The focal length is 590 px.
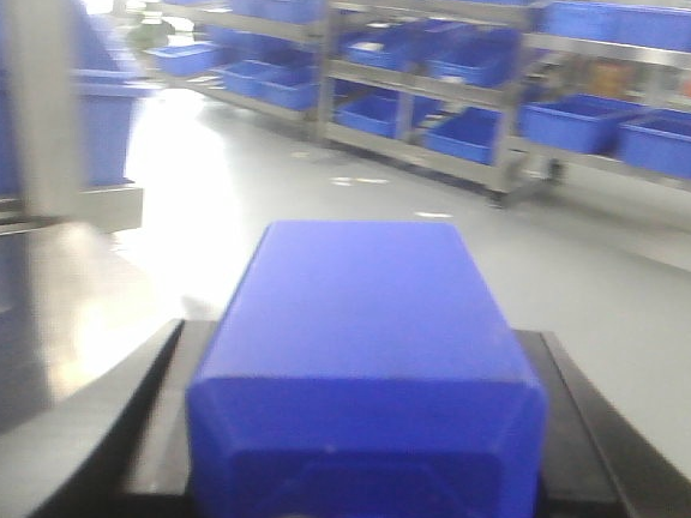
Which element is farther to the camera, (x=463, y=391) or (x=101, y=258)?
(x=101, y=258)

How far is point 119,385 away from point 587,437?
0.070 meters

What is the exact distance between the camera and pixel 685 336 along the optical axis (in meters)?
2.061

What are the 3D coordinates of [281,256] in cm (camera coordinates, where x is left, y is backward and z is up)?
(1.2, -10.9, 0.1)

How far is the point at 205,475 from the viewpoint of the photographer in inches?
2.89

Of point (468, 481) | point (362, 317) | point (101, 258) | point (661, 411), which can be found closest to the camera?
point (468, 481)

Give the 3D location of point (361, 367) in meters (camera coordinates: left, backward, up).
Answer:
(-0.002, -0.077, -0.014)

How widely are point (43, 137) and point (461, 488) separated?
736 millimetres

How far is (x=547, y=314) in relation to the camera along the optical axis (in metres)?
2.175

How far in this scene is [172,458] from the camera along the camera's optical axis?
0.274 ft

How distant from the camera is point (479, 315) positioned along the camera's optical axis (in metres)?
0.090

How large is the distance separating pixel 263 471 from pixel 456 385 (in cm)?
2.5

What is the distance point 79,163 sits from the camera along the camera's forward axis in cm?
74.0

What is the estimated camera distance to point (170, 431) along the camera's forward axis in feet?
0.291

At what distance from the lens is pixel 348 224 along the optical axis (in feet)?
0.408

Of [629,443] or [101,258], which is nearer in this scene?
[629,443]

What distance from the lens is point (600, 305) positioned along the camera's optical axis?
2.239 meters

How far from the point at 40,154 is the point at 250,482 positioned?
72.9cm

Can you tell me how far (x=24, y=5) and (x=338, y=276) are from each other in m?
0.670

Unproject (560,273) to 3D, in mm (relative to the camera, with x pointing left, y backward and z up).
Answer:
(-888, -2460, -61)

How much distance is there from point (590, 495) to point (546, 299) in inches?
91.77

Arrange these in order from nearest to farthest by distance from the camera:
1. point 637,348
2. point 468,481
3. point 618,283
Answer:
point 468,481 < point 637,348 < point 618,283

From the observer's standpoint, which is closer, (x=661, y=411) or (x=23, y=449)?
(x=23, y=449)
